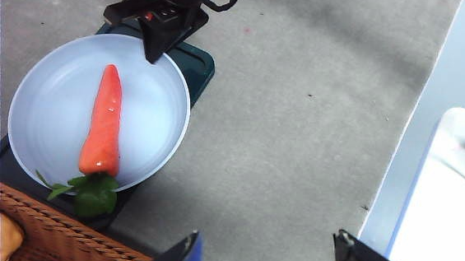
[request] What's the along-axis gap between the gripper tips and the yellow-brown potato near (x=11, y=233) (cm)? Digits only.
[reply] 19.4
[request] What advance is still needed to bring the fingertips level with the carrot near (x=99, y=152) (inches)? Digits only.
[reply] 10.4
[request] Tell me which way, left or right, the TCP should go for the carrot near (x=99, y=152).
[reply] left
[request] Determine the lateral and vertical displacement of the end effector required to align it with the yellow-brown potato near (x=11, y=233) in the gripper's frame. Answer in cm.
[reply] left: 24.2, down: 11.0
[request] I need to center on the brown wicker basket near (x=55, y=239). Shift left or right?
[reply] left
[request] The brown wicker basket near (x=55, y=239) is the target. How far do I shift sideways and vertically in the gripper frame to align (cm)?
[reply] left: 20.0, down: 11.4
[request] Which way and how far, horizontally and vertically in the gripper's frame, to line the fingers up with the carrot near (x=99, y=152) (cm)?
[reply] left: 18.0, down: 5.3
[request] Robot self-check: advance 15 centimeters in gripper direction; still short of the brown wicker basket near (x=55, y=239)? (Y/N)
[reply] Y
